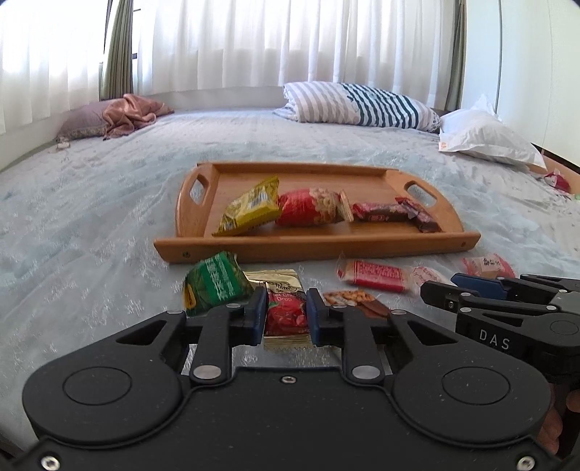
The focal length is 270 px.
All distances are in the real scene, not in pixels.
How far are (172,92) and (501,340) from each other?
6.094 feet

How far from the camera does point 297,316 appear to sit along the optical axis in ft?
0.459

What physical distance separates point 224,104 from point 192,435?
5.793 ft

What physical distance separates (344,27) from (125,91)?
1404mm

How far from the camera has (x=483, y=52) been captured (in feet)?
3.577

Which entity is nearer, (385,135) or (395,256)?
(395,256)

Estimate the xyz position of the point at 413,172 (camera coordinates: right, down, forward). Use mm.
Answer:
(252, -115, 503)

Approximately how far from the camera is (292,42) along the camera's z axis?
1384 millimetres

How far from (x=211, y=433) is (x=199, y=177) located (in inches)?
14.74

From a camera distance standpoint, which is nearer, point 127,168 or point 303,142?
point 127,168

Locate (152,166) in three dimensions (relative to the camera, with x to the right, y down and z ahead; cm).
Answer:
(-25.8, -11.8, 45.4)

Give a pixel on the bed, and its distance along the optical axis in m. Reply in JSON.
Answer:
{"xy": [109, 217], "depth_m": 0.296}

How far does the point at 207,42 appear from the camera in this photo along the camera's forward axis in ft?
4.334

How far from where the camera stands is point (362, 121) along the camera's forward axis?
1.212 m

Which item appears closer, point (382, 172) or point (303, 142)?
point (382, 172)

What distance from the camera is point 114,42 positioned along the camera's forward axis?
104.4 centimetres

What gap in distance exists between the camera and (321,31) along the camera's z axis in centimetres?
135.0

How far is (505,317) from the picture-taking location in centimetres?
10.2
